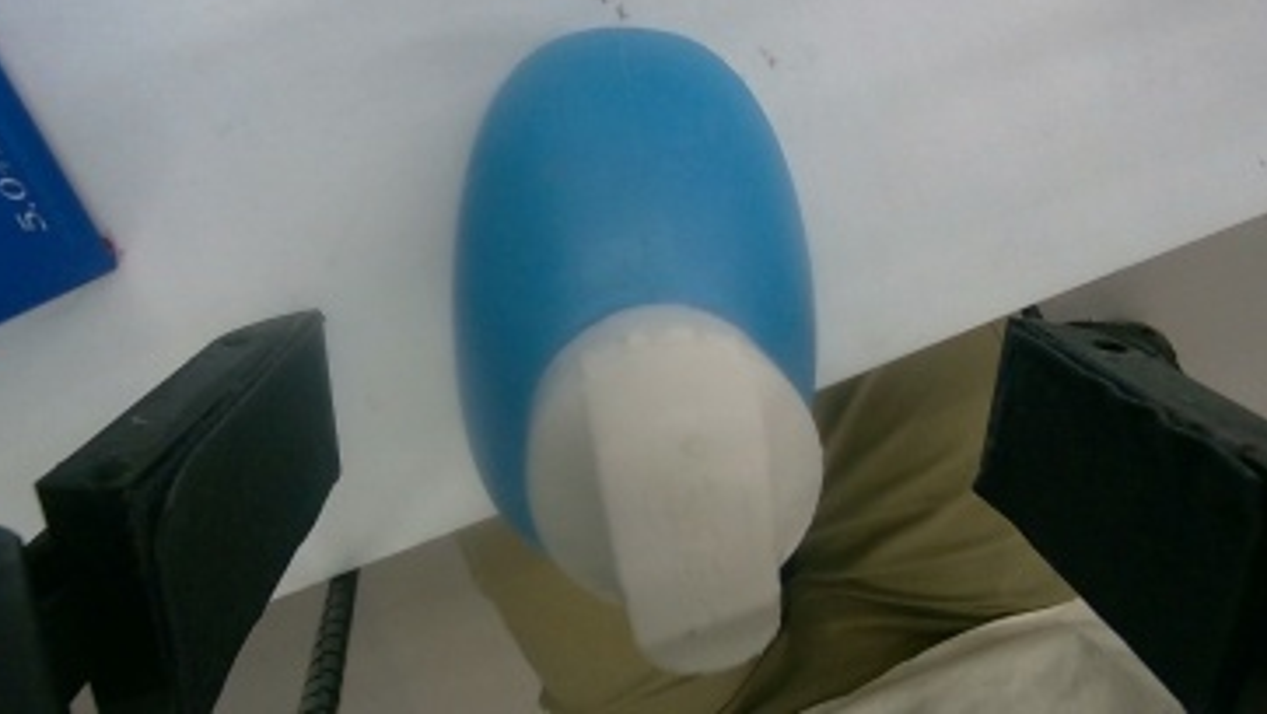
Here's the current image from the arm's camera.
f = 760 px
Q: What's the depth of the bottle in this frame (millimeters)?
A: Measured from the camera, the bottle is 91 mm away.
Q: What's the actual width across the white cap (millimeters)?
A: The estimated width of the white cap is 32 mm.
